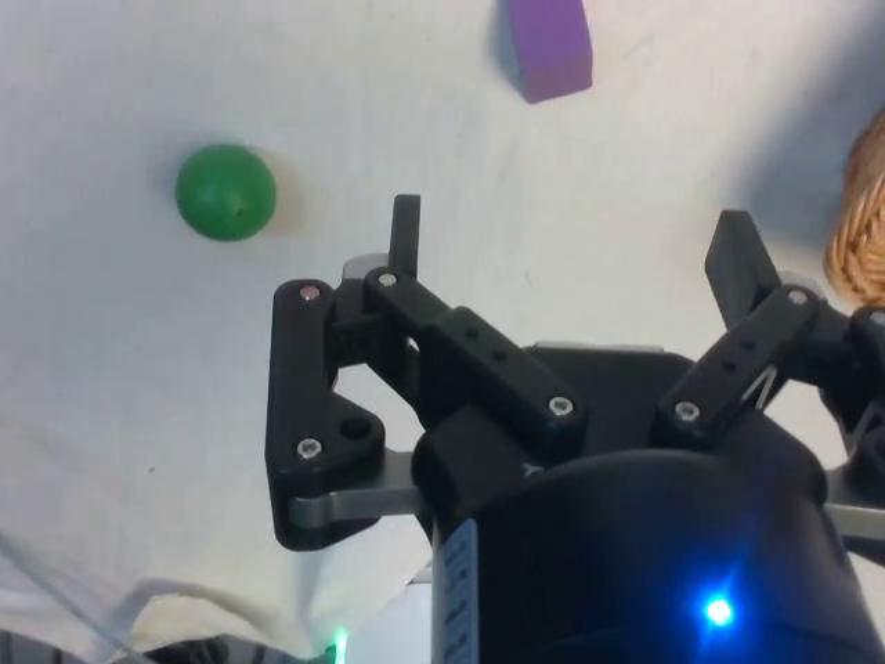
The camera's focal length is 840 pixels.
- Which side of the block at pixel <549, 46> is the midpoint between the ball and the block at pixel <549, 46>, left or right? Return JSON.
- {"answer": "left"}
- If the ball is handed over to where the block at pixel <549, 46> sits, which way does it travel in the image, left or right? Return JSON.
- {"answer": "right"}
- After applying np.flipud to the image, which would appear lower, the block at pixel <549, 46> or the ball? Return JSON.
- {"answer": "the block"}
